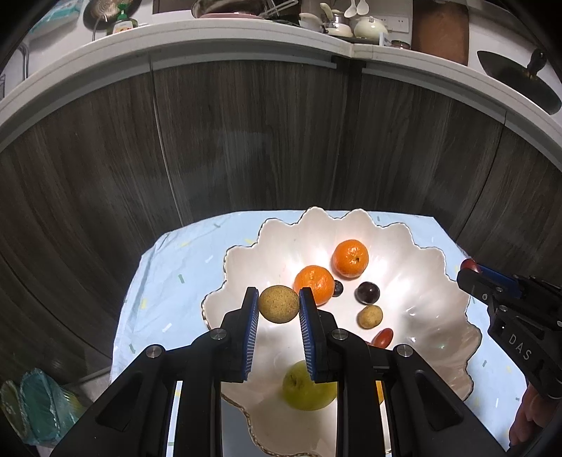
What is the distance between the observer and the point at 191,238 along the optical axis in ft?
1.049

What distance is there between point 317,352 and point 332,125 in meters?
0.541

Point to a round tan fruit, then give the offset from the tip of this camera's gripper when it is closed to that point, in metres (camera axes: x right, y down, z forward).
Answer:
(278,303), offset (0.000, -0.002, -0.025)

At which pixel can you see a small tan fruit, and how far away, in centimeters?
(370,316), 20.6 centimeters

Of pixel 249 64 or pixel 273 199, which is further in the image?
pixel 273 199

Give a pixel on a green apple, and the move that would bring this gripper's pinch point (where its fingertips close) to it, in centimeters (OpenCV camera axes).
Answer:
[309, 387], offset (2.4, 8.0, 0.7)

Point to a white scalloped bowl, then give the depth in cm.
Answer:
(422,253), 23.6 cm

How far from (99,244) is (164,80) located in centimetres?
29.2

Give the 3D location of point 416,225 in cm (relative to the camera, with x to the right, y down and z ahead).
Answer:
(26.9, -2.5, 35.8)

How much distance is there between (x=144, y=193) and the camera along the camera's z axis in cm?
30.5

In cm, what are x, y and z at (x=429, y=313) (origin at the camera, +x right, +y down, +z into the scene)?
(18.6, 9.2, 20.8)

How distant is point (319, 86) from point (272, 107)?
0.134m

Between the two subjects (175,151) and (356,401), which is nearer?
(356,401)

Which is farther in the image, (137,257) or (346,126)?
(346,126)

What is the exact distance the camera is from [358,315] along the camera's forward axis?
0.752ft

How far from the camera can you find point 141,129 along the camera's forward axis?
0.244 meters

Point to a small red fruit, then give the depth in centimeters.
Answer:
(382, 338), 19.4 centimeters

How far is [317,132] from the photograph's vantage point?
0.467 metres

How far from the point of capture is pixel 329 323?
0.278 feet

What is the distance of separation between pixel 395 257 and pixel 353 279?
2.61 inches

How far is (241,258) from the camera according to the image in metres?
0.221

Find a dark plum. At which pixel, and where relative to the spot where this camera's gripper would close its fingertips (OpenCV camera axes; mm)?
[367,293], offset (102, 27, 97)

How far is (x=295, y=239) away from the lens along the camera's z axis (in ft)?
0.863
